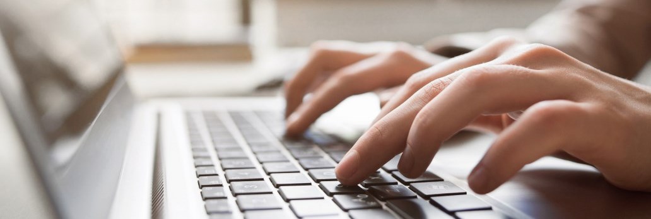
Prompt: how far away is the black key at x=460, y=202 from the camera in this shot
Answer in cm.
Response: 21.8 cm.

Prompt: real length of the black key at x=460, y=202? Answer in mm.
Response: 15 mm.

